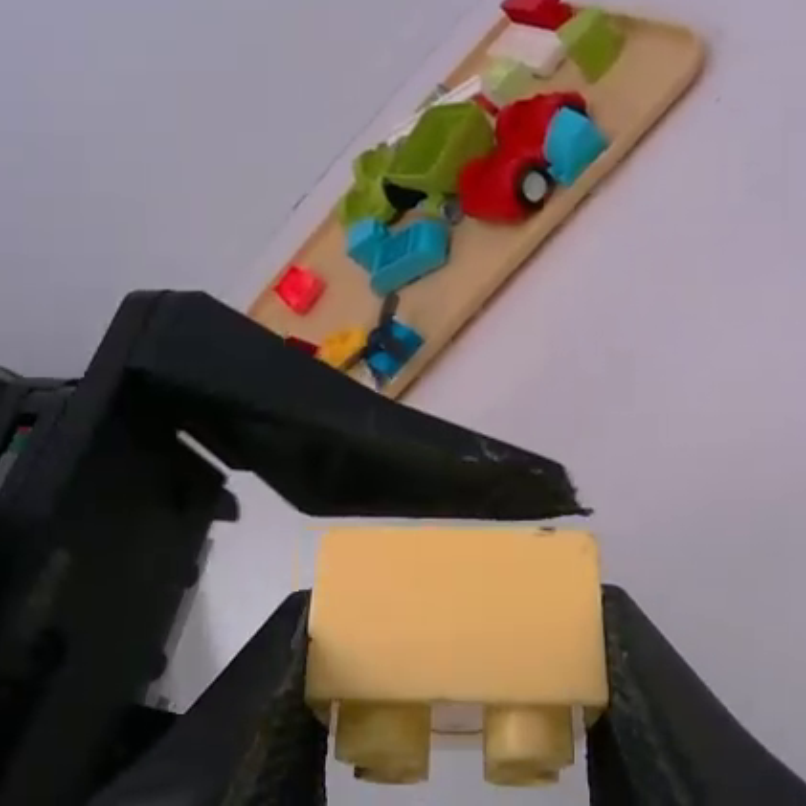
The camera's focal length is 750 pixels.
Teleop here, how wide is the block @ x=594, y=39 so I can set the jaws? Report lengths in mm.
Something like 40 millimetres.
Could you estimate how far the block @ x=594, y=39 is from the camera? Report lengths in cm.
48.9 centimetres or so.
